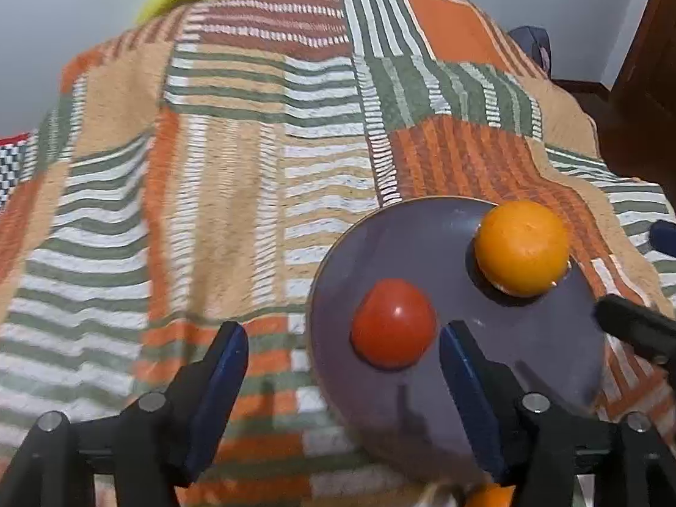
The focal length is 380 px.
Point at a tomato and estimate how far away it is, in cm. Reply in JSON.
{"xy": [394, 322], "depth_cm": 18.0}
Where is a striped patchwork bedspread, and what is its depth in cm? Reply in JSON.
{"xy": [223, 181], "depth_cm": 27.3}
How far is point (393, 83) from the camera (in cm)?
36.6
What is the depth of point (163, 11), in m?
0.879
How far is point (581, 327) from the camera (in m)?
0.205
